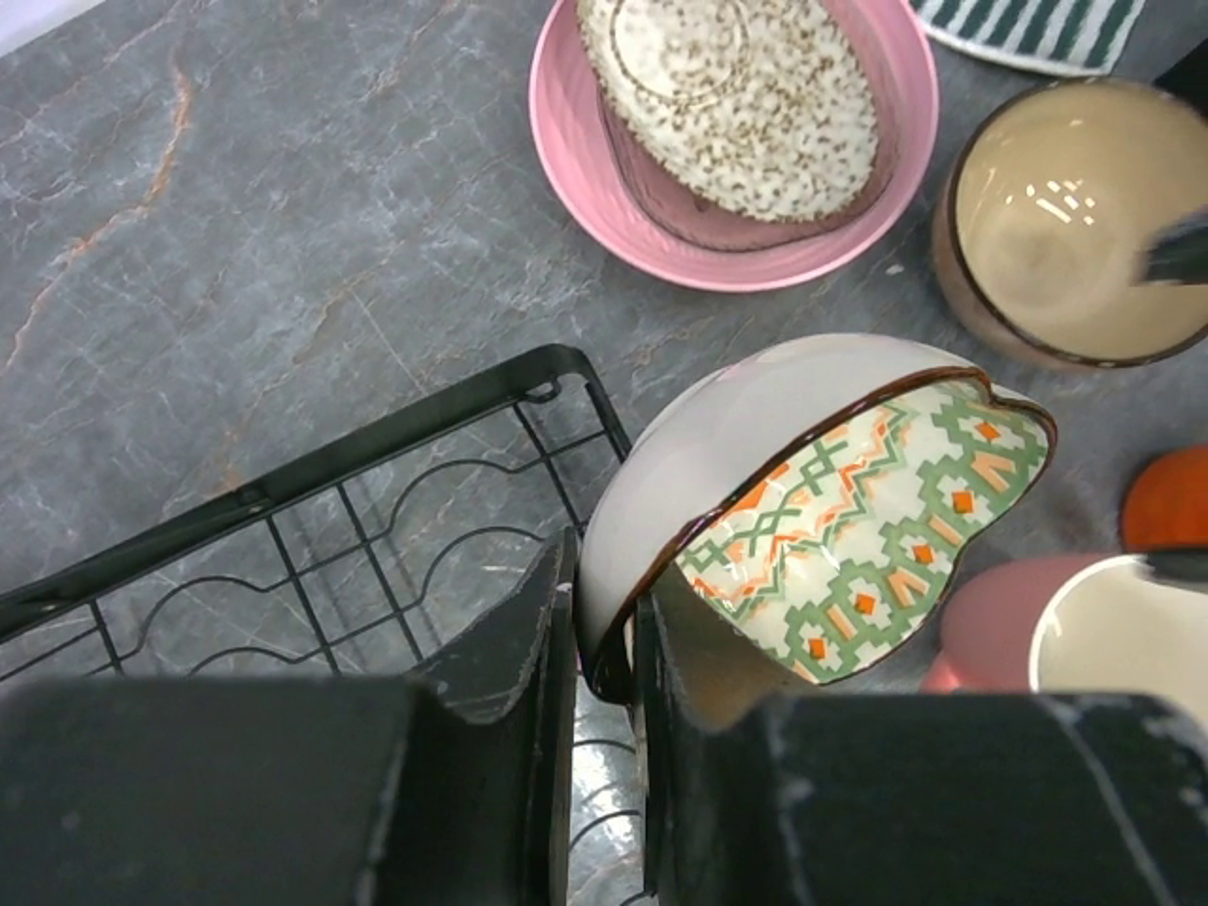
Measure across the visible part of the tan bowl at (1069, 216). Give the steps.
True size ≈ 12.7 cm
Opposite edges: (1070, 83), (1070, 369)
Size in pixels = 369 − 83 = 286 px
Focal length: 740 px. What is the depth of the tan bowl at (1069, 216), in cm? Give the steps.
Depth = focal length × true size / size in pixels = 740 × 12.7 / 286 = 32.9 cm
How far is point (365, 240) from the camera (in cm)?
37.9
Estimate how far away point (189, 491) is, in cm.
36.6
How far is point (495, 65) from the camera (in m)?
0.390
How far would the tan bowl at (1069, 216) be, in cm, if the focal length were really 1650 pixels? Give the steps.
Depth = focal length × true size / size in pixels = 1650 × 12.7 / 286 = 73.3 cm
